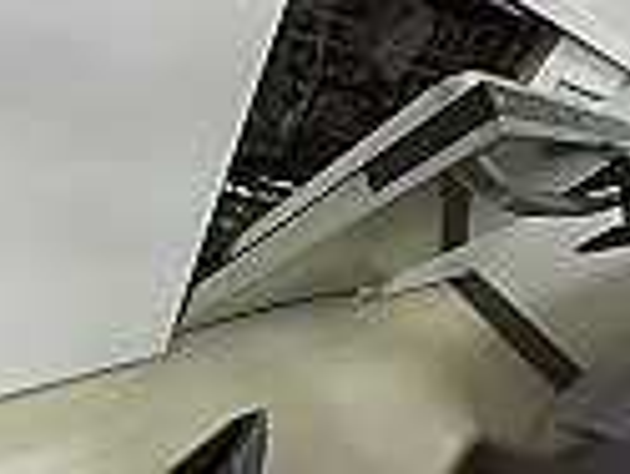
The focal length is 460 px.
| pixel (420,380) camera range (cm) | 121.4 |
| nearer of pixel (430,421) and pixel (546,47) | pixel (546,47) |
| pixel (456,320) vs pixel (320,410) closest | pixel (320,410) |
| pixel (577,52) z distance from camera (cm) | 93.1 |
